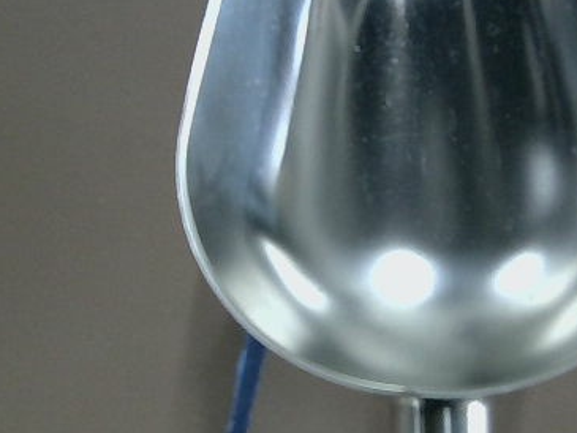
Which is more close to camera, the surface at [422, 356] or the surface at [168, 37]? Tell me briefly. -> The surface at [422, 356].
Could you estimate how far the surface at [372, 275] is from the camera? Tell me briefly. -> Maybe 156 mm.
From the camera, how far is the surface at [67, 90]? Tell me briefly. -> Close to 241 mm.
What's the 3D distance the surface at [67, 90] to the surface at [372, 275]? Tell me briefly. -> ~132 mm
